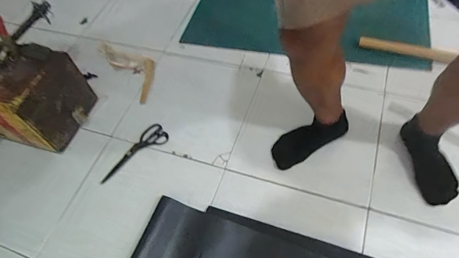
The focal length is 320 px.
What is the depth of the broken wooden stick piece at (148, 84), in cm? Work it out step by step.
Edge pixels: (150, 58), (144, 104)
Actual size ~ 16.9 cm
Size in pixels = sqrt((150 - 144)**2 + (104 - 58)**2) = 46 px
Distance from the camera = focal length * actual size / size in pixels = 320 * 16.9 / 46 = 117.6 cm
